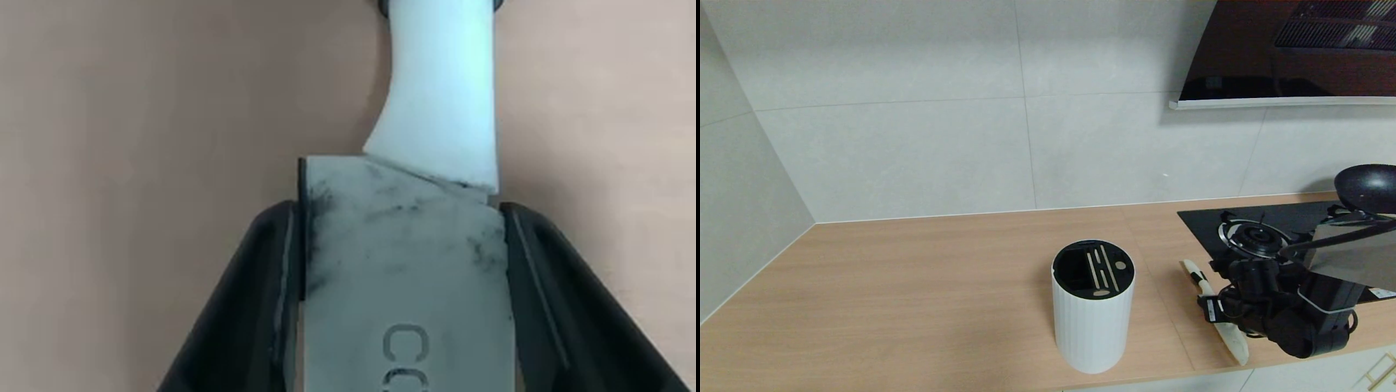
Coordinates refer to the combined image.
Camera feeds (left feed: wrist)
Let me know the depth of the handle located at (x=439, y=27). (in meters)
0.138 meters
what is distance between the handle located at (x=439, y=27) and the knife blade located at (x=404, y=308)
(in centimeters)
6.7 centimeters
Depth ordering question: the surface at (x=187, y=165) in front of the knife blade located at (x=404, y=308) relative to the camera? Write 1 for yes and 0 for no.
0
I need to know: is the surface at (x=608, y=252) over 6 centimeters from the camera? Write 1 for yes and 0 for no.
1
